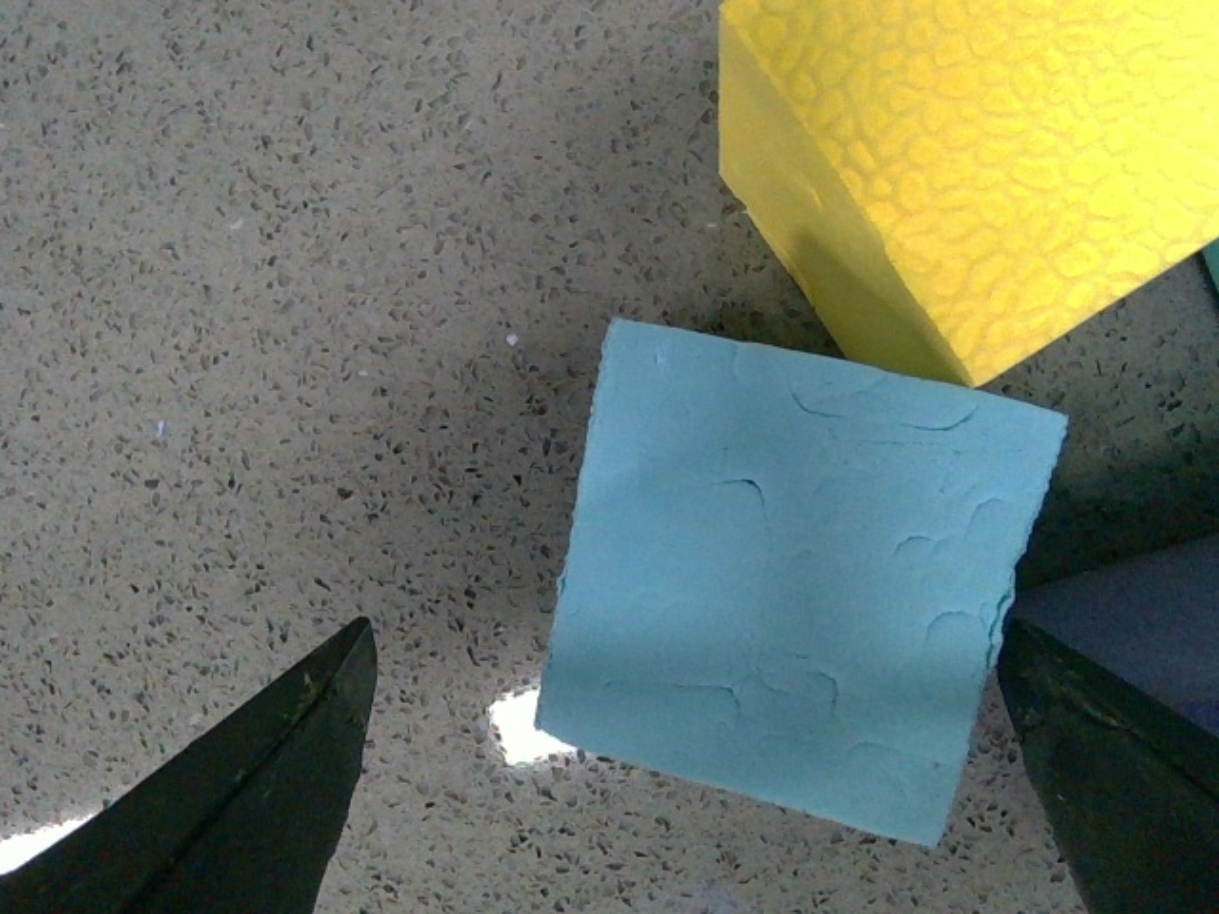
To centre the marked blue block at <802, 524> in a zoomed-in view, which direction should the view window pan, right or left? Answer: right
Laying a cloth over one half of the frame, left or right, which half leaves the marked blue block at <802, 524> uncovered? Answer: left
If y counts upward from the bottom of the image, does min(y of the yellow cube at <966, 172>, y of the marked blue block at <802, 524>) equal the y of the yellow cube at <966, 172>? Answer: no
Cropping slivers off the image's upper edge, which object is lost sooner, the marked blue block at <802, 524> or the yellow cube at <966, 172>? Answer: the yellow cube
